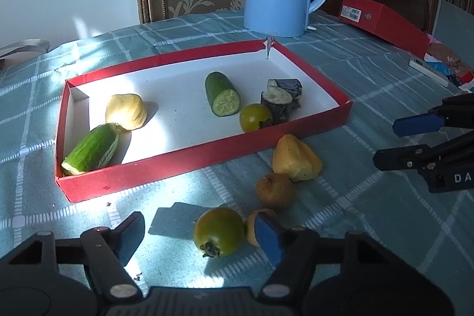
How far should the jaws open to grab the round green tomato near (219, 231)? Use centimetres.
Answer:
roughly 3.5 centimetres
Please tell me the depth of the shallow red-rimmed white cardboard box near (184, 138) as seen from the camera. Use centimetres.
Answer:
roughly 26.3 centimetres
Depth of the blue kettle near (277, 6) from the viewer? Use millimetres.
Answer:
roughly 477 millimetres
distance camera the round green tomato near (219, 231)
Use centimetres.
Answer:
roughly 16.0 centimetres
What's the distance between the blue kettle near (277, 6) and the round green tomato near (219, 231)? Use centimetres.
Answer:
roughly 50.6 centimetres
